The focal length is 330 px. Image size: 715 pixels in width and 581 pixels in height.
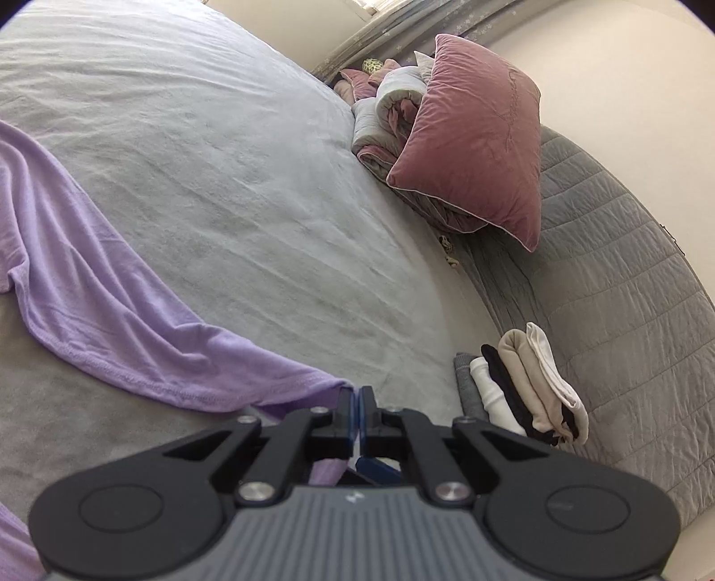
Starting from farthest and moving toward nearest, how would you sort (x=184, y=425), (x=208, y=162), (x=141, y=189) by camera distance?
(x=208, y=162)
(x=141, y=189)
(x=184, y=425)

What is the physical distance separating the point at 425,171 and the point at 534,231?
31.4 centimetres

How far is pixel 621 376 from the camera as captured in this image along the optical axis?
1.972 feet

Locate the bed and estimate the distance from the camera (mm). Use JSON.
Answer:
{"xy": [250, 179], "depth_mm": 393}

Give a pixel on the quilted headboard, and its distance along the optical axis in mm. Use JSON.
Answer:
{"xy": [626, 285], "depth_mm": 695}

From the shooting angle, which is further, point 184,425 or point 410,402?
point 410,402

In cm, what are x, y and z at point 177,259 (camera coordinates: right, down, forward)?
(-14.7, -4.7, 24.7)

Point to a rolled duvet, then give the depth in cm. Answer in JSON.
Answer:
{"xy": [384, 116], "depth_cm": 80.1}

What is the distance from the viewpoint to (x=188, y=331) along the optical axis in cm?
20.9

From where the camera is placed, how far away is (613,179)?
0.827 m

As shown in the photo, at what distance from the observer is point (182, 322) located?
0.216 meters

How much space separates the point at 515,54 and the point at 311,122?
1857 millimetres

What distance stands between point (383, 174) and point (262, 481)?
0.891 m

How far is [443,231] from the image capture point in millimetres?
1005

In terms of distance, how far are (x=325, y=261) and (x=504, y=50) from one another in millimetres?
2361

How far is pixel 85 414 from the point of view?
0.450 feet

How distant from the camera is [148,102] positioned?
0.301 metres

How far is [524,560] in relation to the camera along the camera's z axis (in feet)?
0.128

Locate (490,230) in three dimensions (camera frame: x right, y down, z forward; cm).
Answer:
(44.9, -28.0, 101.5)

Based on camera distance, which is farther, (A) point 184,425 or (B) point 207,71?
(B) point 207,71
